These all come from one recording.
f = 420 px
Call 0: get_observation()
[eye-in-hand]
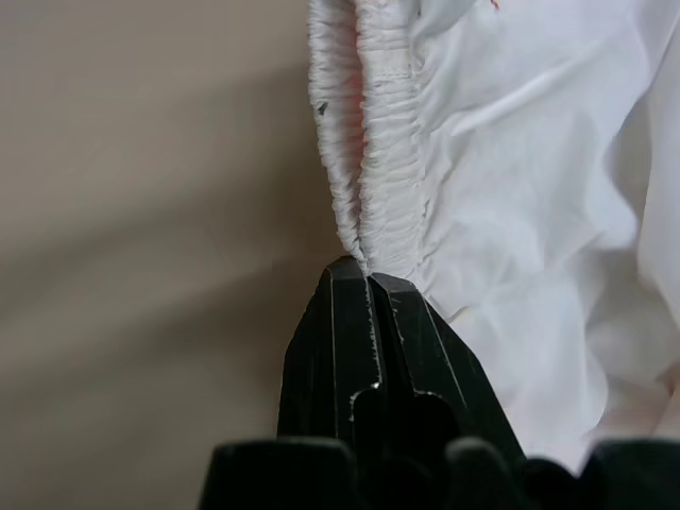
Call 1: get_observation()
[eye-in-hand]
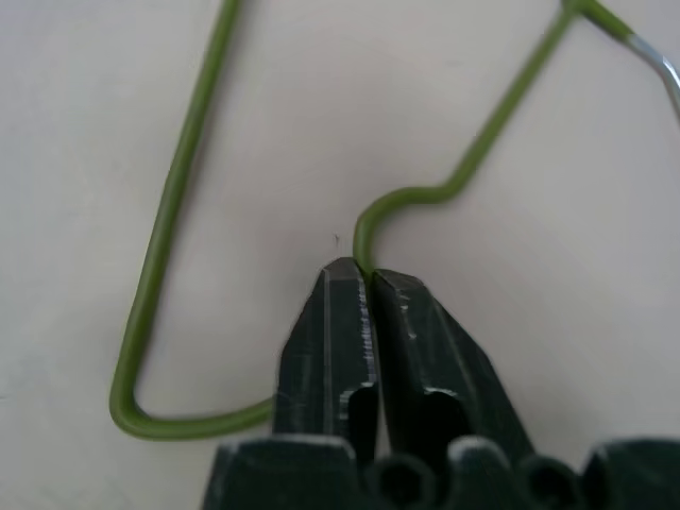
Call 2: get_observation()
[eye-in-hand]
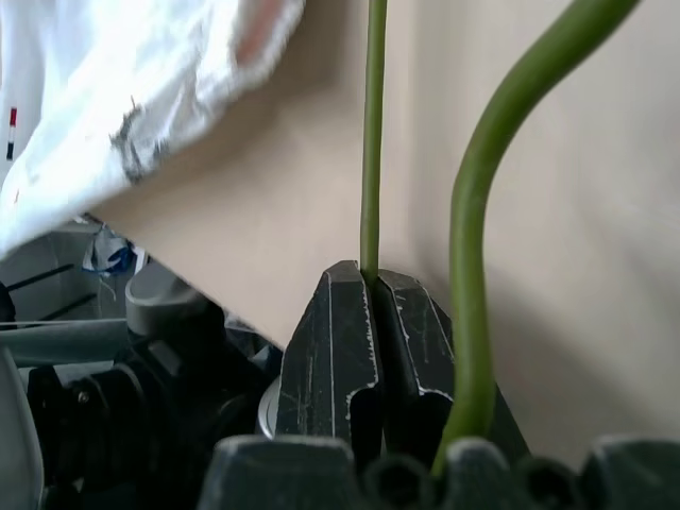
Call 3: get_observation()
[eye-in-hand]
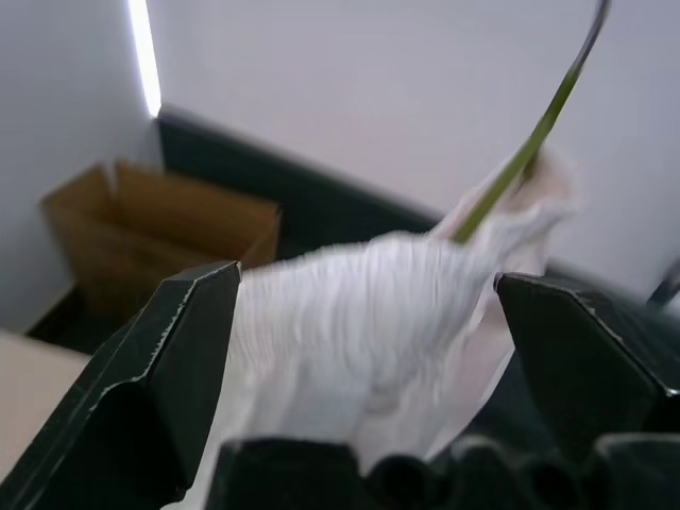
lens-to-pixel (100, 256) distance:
918 millimetres
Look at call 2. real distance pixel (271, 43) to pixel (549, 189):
72 millimetres
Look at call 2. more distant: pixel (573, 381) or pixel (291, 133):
pixel (291, 133)
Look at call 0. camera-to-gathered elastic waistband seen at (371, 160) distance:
80 millimetres
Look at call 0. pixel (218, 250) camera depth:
117 millimetres
